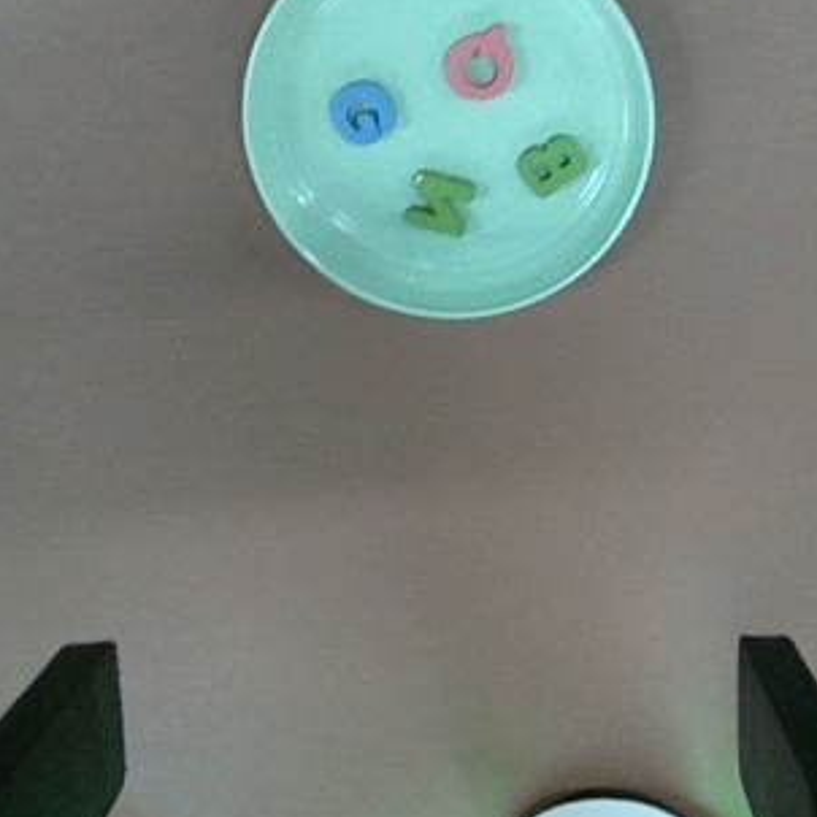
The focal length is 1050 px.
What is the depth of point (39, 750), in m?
0.122
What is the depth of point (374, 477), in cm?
61.1
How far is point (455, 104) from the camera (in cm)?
52.0
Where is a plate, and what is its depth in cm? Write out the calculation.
Location: (447, 112)
Endpoints: (244, 117), (653, 117)
Span in pixels = 653 - 244 = 409 px
Actual span: about 19.7 cm
Depth = focal length * actual span / span in pixels = 1050 * 19.7 / 409 = 50.6 cm
